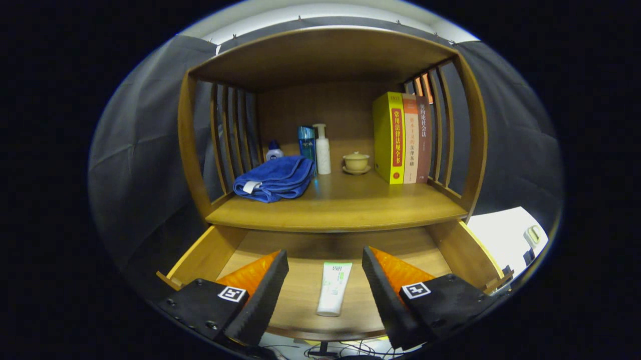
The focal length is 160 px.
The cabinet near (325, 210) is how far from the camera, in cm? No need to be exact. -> 30 centimetres
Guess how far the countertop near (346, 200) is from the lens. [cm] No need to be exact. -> 33 centimetres
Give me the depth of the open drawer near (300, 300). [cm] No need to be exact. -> 22 centimetres
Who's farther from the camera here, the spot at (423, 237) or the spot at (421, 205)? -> The spot at (423, 237)
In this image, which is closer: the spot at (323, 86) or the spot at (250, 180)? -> The spot at (250, 180)
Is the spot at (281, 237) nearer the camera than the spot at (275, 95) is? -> Yep
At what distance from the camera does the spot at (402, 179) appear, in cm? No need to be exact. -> 39 centimetres
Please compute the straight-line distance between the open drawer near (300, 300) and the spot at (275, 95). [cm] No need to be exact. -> 67 centimetres
